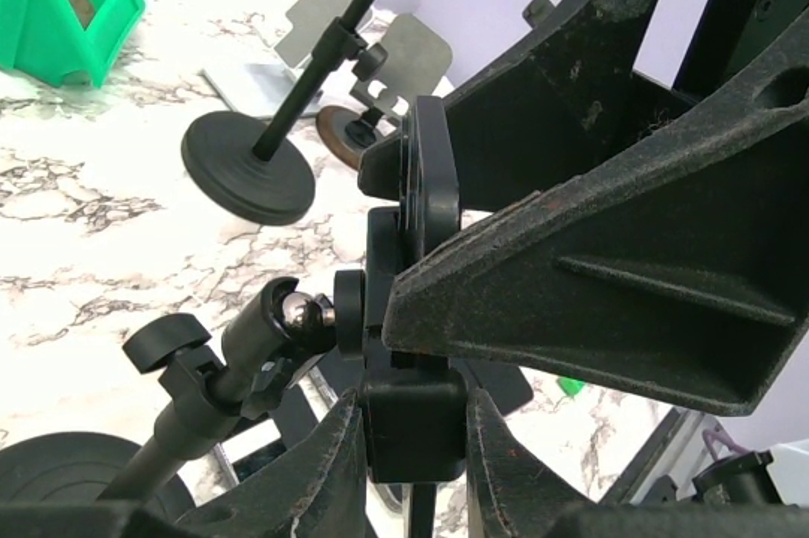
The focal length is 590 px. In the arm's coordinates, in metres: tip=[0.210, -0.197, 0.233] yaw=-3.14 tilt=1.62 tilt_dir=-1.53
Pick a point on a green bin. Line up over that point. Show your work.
Green bin: at (20, 18)
Where the gripper would land: (419, 402)
Offset right in the image ≈ -0.202 m
Offset up in the image ≈ 0.300 m
Image right, in the arm's axes = (cos(yaw), sin(yaw)) = (cos(-3.14), sin(-3.14)) = (-1.000, -0.002)
Image up, in the arm's axes = (-sin(yaw), cos(yaw)) = (0.002, -1.000)
Move = offset right * image right + offset up * image up = -0.202 * (-1.000, -0.002) + 0.300 * (0.002, -1.000) = (0.203, -0.300) m
New position = tip + move = (0.210, -0.197) + (0.203, -0.300) = (0.413, -0.497) m
Distance to move = sqrt(0.203^2 + (-0.300)^2) = 0.362 m
Lined up to begin with (within 0.02 m)? 0.362 >= 0.02, so no
